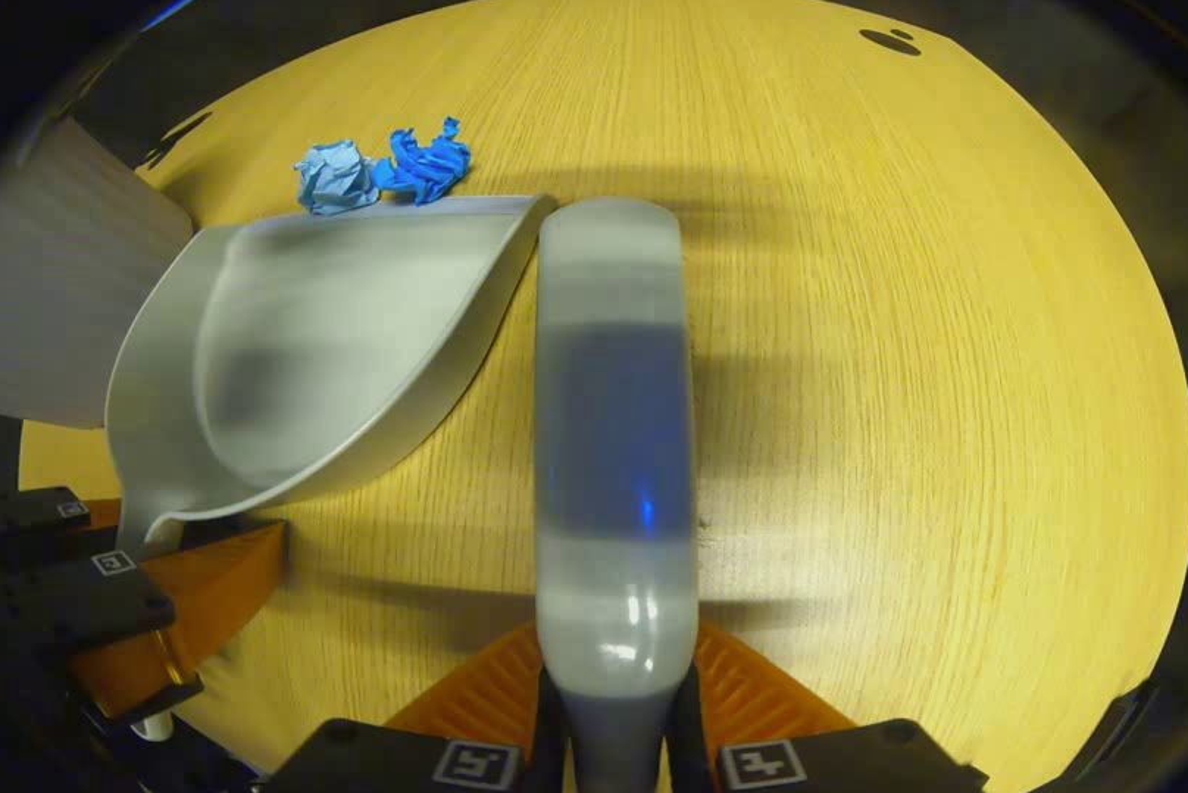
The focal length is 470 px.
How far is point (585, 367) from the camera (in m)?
0.096
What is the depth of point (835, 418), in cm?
15.0
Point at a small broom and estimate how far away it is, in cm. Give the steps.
Pixel: (612, 431)
Endpoints: (537, 580), (696, 577)
Size in pixels = √((696 - 537)² + (580 - 577)²) = 159 px
True size ≈ 3.3 cm
Depth = focal length × true size / size in pixels = 470 × 3.3 / 159 = 9.8 cm
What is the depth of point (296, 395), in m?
0.167
